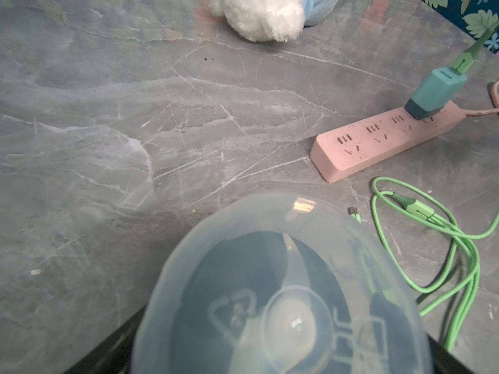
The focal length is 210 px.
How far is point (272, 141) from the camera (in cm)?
23.5
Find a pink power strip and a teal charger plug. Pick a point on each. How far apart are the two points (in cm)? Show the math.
Pink power strip: at (349, 148), depth ~ 21.4 cm
Teal charger plug: at (444, 81), depth ~ 22.0 cm
Gap in the image plane ~ 12.4 cm
Depth gap = 22.0 - 21.4 = 0.6 cm
Straight-line distance = sqrt(gap in the image plane**2 + depth gap**2) = sqrt(12.4**2 + 0.6**2) = 12.4 cm
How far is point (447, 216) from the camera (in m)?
0.228
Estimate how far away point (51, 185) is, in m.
0.170
